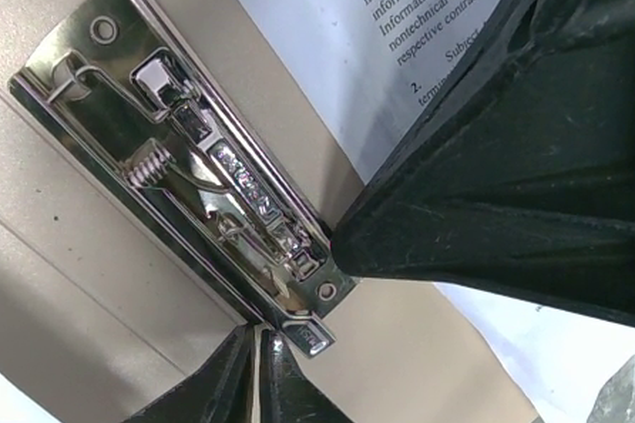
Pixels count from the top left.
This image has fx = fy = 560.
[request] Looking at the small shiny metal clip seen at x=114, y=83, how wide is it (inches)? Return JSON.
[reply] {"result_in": 1.3}
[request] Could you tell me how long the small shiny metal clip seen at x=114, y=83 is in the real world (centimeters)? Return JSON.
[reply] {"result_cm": 9.7}
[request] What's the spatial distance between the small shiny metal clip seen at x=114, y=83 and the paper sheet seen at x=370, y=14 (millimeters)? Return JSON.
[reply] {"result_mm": 62}
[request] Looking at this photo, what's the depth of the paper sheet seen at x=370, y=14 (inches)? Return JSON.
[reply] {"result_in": 5.2}
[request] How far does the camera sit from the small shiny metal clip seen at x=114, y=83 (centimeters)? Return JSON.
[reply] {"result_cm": 12.0}
